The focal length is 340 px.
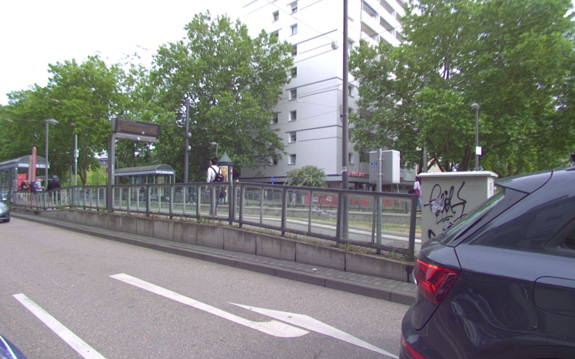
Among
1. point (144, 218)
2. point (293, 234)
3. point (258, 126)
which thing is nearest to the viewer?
point (293, 234)

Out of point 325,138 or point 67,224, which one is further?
point 325,138

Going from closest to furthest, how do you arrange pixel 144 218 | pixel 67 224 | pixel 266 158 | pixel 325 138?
pixel 144 218 → pixel 67 224 → pixel 325 138 → pixel 266 158

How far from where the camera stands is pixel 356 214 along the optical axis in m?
14.9

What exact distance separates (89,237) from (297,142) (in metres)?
34.3

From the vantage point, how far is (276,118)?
151ft

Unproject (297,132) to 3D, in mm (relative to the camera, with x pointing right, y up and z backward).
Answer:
(1221, 5817, -43292)

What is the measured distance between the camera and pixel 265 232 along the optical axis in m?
6.54

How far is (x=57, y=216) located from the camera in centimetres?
1435

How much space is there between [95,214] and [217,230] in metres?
6.82

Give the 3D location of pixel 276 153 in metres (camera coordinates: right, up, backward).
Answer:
(-1.43, 3.35, -45.37)

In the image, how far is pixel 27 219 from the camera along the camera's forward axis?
51.5ft

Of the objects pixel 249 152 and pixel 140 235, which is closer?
pixel 140 235

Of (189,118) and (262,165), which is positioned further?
(262,165)

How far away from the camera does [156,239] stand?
29.0 feet

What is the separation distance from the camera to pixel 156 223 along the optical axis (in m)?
9.03

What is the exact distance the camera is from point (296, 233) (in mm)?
6118

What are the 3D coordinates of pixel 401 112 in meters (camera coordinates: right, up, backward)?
(11.22, 6.40, -33.68)

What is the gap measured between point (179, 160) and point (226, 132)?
9.00 meters

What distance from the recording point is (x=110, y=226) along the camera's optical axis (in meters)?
10.9

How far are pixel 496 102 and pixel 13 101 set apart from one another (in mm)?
61628

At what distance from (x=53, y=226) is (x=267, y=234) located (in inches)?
433

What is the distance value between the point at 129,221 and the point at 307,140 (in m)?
33.5
